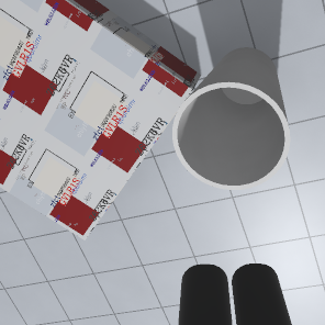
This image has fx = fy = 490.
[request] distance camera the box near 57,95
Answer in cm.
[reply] about 37.7 cm
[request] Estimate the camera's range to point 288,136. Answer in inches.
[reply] about 10.4 in
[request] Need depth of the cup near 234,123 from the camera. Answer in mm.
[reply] about 351 mm
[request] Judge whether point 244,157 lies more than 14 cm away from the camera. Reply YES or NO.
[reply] YES
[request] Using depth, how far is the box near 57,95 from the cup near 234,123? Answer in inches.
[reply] about 5.3 in
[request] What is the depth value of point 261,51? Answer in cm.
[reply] about 35.5 cm
